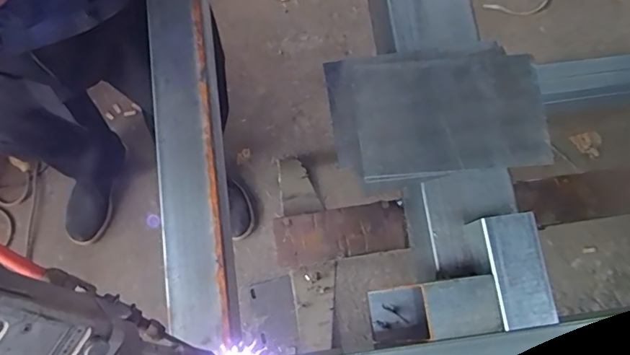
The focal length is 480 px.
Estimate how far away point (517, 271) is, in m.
0.35
